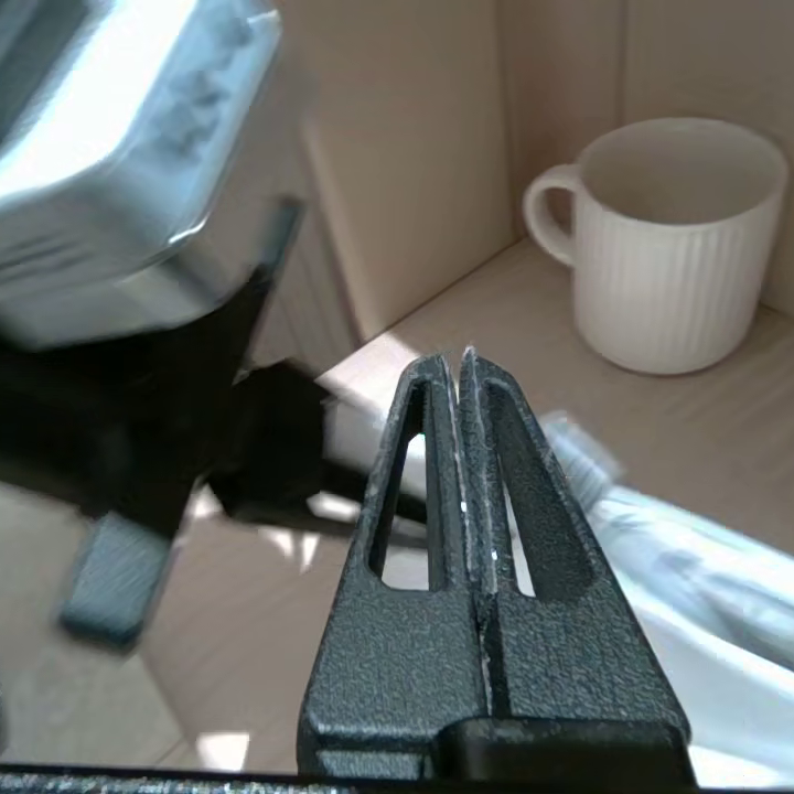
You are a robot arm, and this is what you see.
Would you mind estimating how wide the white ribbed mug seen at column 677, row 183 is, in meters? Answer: 0.104 meters
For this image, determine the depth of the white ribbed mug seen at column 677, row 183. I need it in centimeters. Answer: 35.0 centimeters
